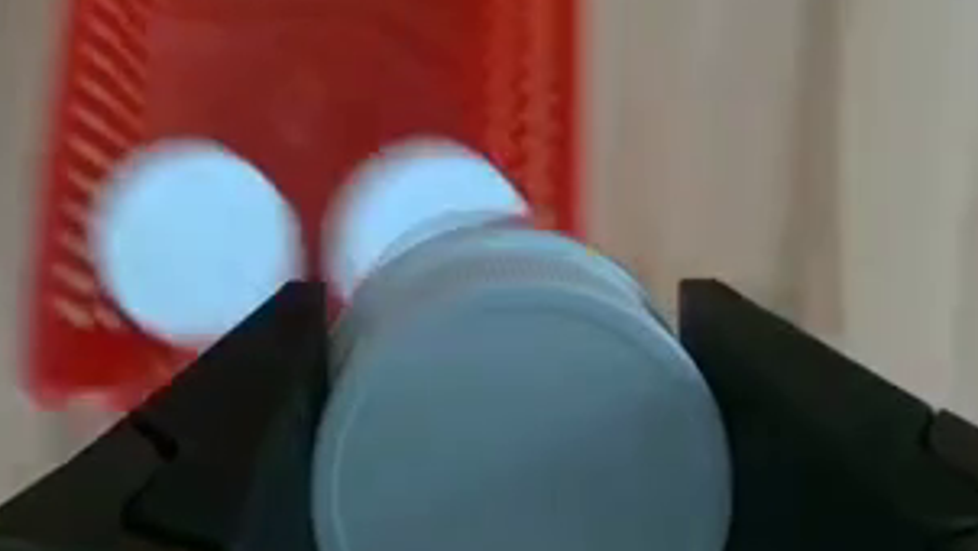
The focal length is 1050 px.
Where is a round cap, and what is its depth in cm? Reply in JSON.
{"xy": [195, 231], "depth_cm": 20.2}
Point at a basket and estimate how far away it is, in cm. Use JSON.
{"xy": [325, 4], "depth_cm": 28.6}
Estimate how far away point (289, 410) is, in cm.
7.9
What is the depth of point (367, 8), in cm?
28.7
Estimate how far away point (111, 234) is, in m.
0.200
